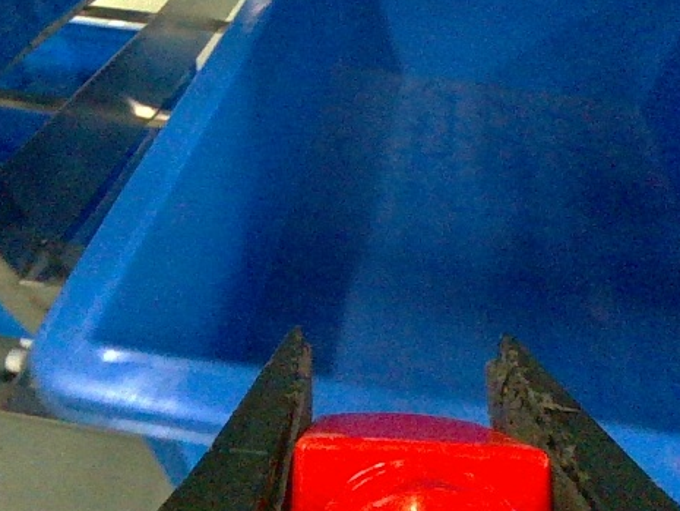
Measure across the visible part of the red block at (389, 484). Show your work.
Actual span ~ 3.2 cm
Edge pixels: (293, 484), (550, 484)
Span in pixels = 550 - 293 = 257 px
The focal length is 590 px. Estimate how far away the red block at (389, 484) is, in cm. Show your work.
Distance from the camera = focal length * actual span / span in pixels = 590 * 3.2 / 257 = 7.3 cm
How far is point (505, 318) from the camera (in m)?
0.41
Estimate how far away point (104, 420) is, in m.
0.16
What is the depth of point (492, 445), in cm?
7.5
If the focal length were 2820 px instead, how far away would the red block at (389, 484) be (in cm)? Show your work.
Distance from the camera = focal length * actual span / span in pixels = 2820 * 3.2 / 257 = 35.1 cm
